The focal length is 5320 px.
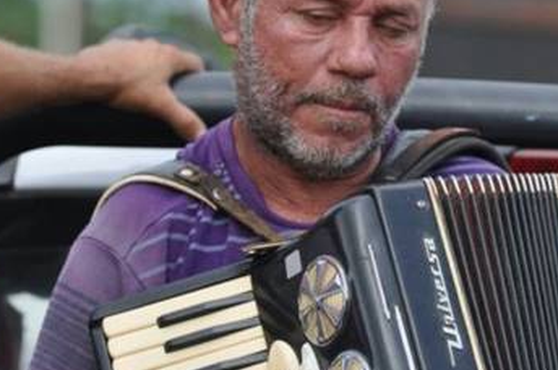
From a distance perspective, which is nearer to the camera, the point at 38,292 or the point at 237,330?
the point at 237,330

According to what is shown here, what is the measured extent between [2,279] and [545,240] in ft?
5.87

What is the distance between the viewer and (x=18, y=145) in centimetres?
806

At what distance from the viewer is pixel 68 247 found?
8102mm

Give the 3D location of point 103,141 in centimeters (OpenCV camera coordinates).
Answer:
(-27, -7, 808)

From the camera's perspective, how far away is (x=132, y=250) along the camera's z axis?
22.9ft

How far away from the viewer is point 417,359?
249 inches

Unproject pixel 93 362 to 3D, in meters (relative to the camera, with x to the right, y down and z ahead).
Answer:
(-0.24, 0.23, 6.88)

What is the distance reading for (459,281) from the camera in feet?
21.1

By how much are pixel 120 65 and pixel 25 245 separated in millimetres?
419

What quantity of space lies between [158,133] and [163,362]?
1384mm

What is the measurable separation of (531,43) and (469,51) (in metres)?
0.25

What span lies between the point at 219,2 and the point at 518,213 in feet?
3.35

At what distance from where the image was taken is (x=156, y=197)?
704 cm

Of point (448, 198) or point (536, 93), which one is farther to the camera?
point (536, 93)

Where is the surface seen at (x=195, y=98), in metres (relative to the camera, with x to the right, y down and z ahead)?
(-0.13, -0.13, 7.98)

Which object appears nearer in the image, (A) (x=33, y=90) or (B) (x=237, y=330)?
(B) (x=237, y=330)

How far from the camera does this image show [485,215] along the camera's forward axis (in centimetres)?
649

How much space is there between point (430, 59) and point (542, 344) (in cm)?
1279

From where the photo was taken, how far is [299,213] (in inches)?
283

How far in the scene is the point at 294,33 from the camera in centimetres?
707
